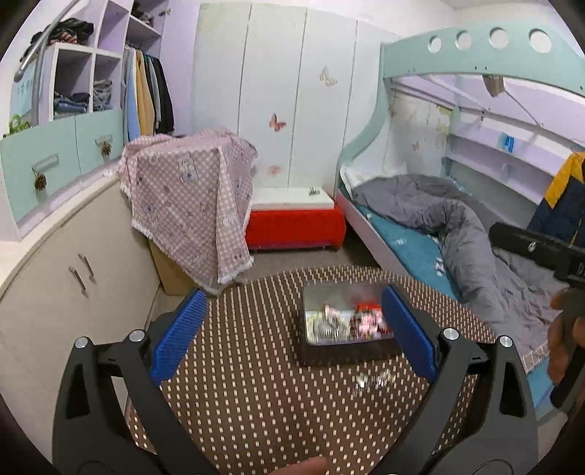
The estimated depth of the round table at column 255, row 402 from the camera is 20 cm.
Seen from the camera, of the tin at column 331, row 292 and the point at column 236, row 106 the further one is the point at column 236, row 106.
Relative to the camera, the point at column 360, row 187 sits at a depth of 147 cm.
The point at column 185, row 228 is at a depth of 93 cm.
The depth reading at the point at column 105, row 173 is 69 cm.
